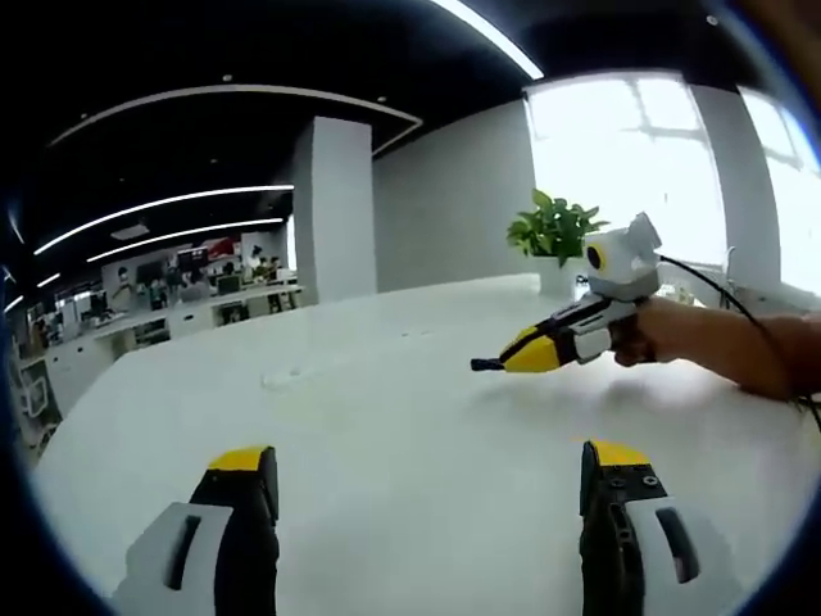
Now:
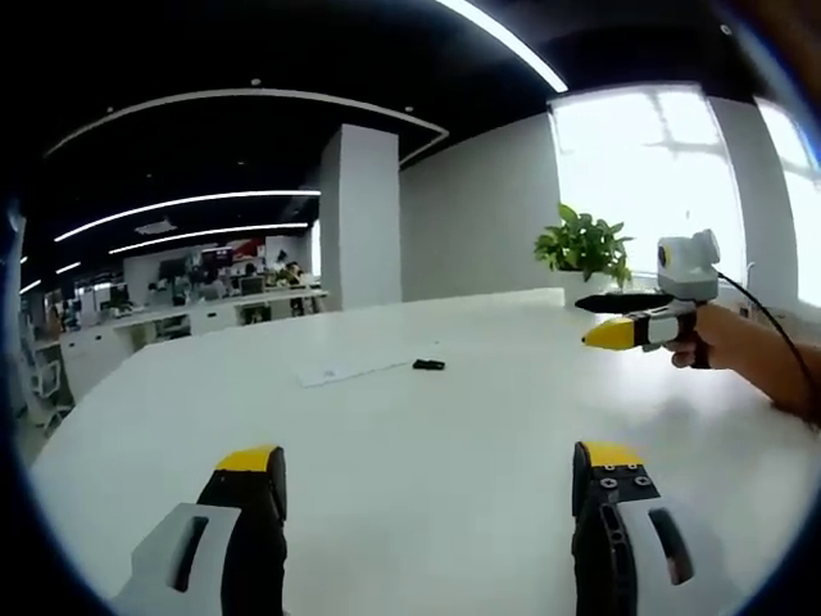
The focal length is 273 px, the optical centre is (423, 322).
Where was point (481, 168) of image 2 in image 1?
[455, 156]
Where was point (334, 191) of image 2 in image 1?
[307, 185]
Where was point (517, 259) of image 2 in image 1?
[492, 246]
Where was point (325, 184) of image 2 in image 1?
[298, 177]
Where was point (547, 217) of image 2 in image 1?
[521, 203]
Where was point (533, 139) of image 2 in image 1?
[507, 126]
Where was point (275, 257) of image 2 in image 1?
[250, 254]
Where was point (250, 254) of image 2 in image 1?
[226, 253]
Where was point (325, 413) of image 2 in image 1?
[301, 411]
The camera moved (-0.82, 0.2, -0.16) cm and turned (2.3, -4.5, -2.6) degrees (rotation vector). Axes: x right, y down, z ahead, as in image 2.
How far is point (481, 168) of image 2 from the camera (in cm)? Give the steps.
In image 1: (455, 156)
Lens distortion: too large to triangulate
Depth: about 260.9 cm
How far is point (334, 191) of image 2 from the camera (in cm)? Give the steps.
In image 1: (307, 185)
Lens distortion: too large to triangulate
Depth: about 256.5 cm
